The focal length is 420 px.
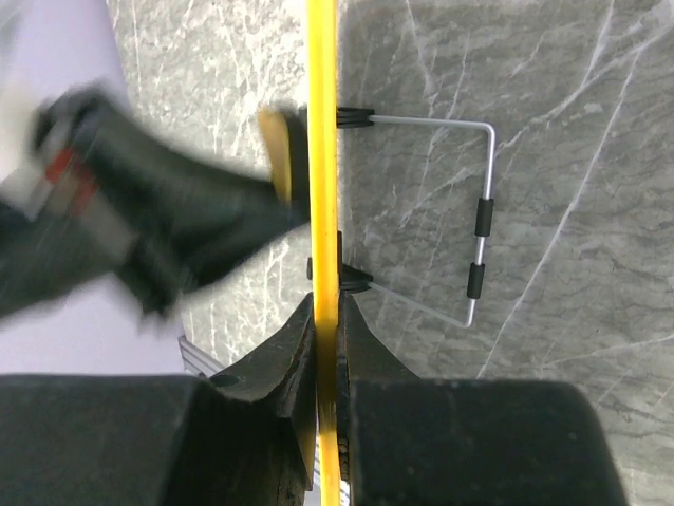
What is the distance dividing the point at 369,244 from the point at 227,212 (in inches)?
7.96

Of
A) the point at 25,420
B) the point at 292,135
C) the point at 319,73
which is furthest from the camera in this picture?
the point at 292,135

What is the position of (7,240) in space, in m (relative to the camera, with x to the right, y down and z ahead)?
(-0.133, -0.005, 0.169)

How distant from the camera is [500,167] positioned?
10.83 inches

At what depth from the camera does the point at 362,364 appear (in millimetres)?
84

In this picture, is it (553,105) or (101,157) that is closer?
(101,157)

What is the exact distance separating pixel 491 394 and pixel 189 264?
19.8 cm

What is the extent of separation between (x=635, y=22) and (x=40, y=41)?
771 mm

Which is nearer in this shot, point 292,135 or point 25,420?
point 25,420

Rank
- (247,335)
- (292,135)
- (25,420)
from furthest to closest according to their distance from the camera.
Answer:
(247,335), (292,135), (25,420)

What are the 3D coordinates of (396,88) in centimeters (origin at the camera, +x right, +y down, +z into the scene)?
(4.6, -12.6, 31.5)

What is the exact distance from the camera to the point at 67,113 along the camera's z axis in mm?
161

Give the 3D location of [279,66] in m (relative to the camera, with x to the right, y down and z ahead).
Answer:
(-0.056, -0.183, 0.405)

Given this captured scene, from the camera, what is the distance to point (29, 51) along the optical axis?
62.8cm

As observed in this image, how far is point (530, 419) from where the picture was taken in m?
0.031

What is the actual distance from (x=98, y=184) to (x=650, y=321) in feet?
0.964

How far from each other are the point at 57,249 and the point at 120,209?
3.3 cm

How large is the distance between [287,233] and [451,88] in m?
0.158

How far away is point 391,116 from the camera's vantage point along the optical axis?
326 mm

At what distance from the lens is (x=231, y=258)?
0.221 meters

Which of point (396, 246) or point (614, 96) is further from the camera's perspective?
point (396, 246)

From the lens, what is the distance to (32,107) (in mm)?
158

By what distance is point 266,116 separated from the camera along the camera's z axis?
21.6 centimetres
